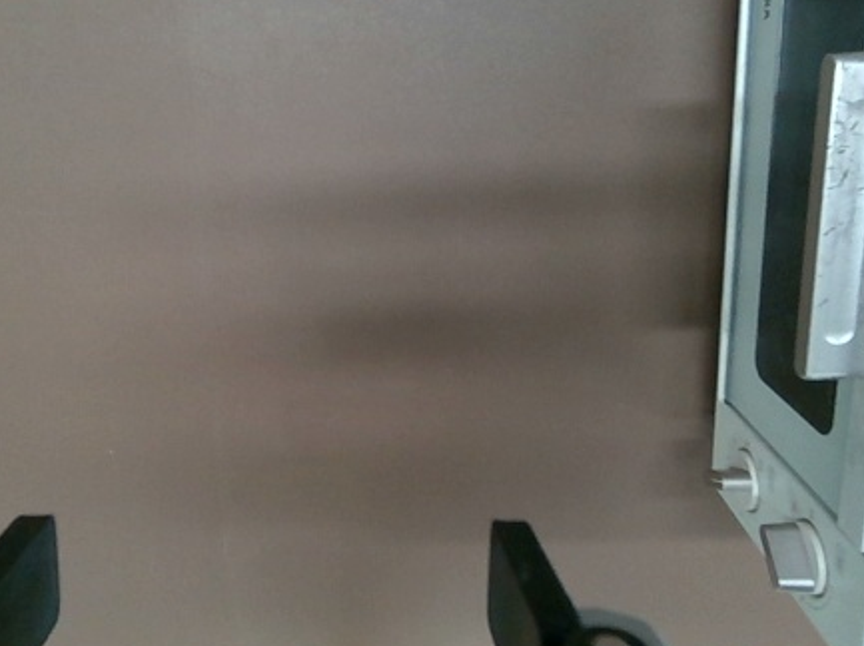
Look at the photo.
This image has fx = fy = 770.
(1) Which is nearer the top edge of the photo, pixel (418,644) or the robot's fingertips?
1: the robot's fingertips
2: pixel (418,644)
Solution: 1
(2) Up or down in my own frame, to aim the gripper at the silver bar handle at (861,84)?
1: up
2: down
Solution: 1
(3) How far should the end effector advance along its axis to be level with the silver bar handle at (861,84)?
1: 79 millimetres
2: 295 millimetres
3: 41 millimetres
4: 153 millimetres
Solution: 4
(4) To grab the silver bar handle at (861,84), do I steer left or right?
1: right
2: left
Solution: 1
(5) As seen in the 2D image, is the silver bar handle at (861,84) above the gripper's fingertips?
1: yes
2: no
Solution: 1
